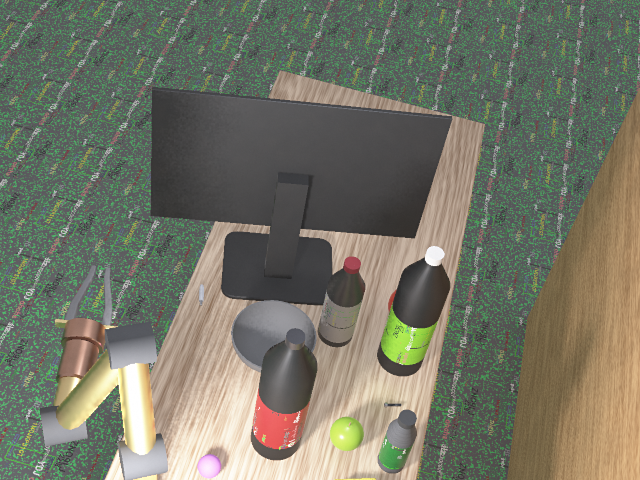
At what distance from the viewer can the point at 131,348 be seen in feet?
4.65

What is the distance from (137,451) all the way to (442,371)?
1371 mm

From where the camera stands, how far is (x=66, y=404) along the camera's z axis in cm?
152.0

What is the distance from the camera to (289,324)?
190.4 cm

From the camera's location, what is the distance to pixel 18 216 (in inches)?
113.01

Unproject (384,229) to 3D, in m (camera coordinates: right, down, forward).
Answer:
(0.123, -0.020, 1.919)

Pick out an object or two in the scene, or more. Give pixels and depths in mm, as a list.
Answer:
- bowl (267, 329): 1905 mm
- ball (209, 466): 1672 mm

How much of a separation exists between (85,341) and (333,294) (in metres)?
0.45

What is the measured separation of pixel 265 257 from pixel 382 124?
439mm

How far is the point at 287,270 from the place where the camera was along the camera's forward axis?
1.97m

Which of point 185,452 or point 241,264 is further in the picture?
point 241,264

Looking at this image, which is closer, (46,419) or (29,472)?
(46,419)

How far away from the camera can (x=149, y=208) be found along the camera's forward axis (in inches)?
116.40

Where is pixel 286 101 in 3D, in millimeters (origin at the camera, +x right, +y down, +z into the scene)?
(-56, -231, 1677)

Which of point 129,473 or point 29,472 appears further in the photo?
point 29,472

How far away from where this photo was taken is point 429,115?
5.585 feet

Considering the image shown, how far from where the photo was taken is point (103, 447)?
7.995 feet

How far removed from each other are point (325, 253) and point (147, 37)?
1705mm
